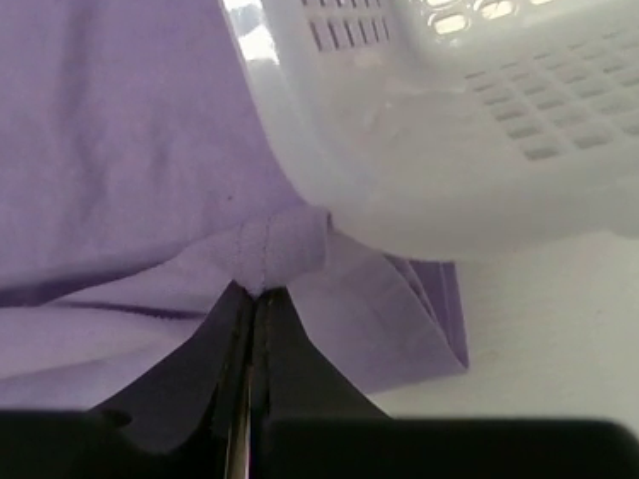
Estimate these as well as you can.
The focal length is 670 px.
camera range to the spot at (527, 352) - 25.3 centimeters
camera distance the spot at (150, 239) minus the spot at (595, 142) - 10.4 centimeters
farther target (the spot at (181, 360), the spot at (617, 285)) - The spot at (617, 285)
measured depth of the spot at (264, 360) - 9.7 centimeters
the spot at (213, 159) distance from viewpoint - 24.3 centimeters
